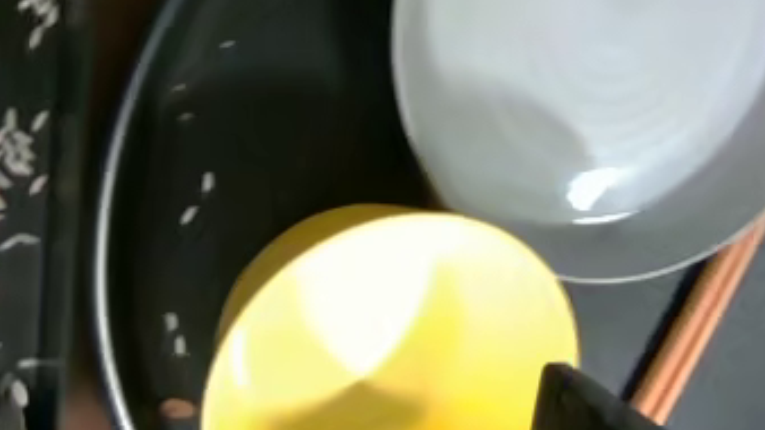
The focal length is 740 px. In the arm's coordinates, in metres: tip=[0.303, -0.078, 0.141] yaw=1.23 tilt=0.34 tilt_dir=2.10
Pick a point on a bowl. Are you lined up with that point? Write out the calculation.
Bowl: pixel (385, 372)
Spot straight below the gripper: (179, 162)
Gap right in the picture ≈ 0.073 m
Gap up in the picture ≈ -0.081 m
Picture right, in the arm's axes = (cos(yaw), sin(yaw)) = (cos(1.23), sin(1.23)) = (0.334, 0.942)
Picture up, in the arm's axes = (-sin(yaw), cos(yaw)) = (-0.942, 0.334)
Move = gap right * picture right + gap up * picture up = 0.073 * (0.334, 0.942) + (-0.081) * (-0.942, 0.334) = (0.101, 0.042) m
Goal = tip + move = (0.303, -0.078) + (0.101, 0.042) = (0.404, -0.036) m
Distance to move = sqrt(0.101^2 + 0.042^2) = 0.109 m
Lined up (within 0.02 m)? 0.109 >= 0.02, so no
